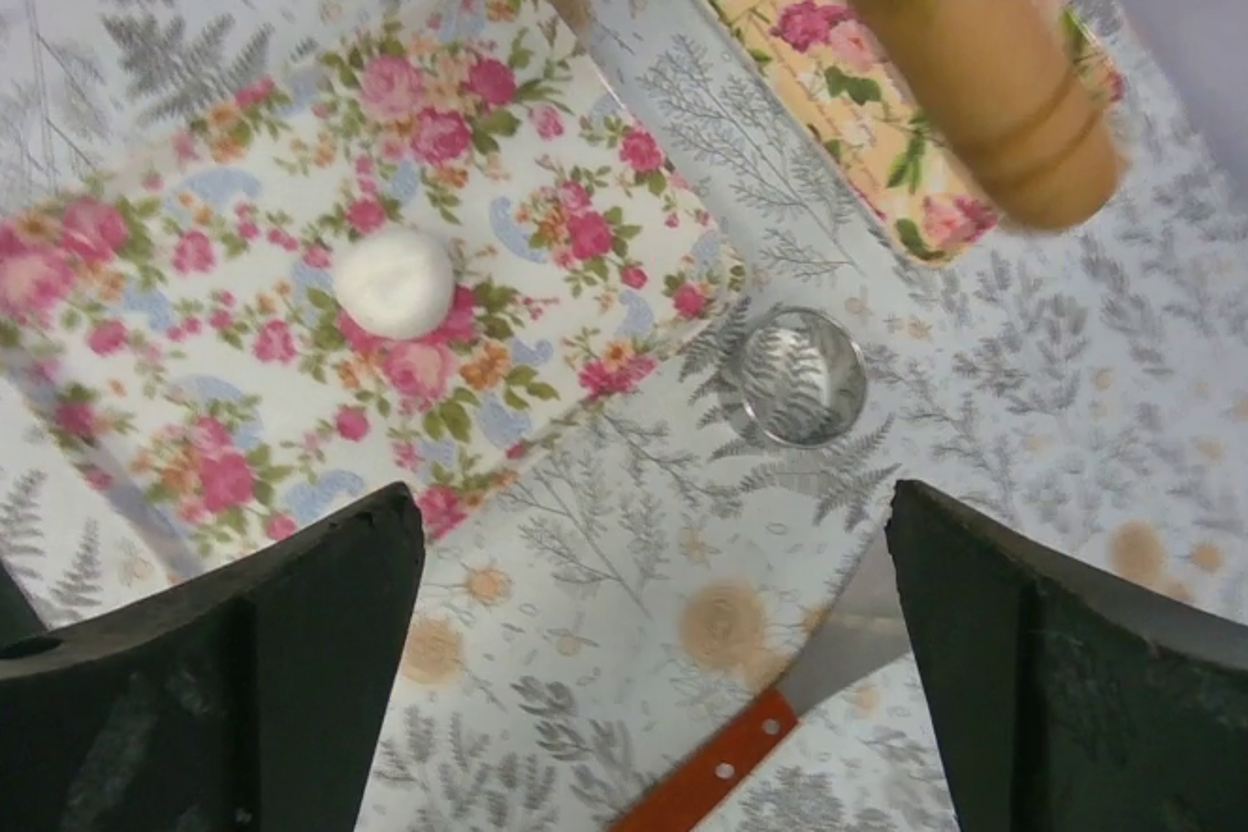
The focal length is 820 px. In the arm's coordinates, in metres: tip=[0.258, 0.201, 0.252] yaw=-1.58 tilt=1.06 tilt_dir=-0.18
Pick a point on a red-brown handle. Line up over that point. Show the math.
Red-brown handle: pixel (710, 774)
Where the gripper would land: (504, 518)
Gap right in the picture ~ 0.097 m
Gap up in the picture ~ -0.119 m
Picture right, in the arm's axes = (cos(yaw), sin(yaw)) = (cos(-1.58), sin(-1.58)) = (-0.009, -1.000)
Picture up, in the arm's axes = (-sin(yaw), cos(yaw)) = (1.000, -0.009)
Move = gap right * picture right + gap up * picture up = 0.097 * (-0.009, -1.000) + (-0.119) * (1.000, -0.009) = (-0.120, -0.096) m
New position = tip + move = (0.258, 0.201) + (-0.120, -0.096) = (0.138, 0.105) m
Distance to move = sqrt((-0.120)**2 + (-0.096)**2) = 0.154 m
Lined up to begin with (within 0.02 m)? 0.154 >= 0.02, so no
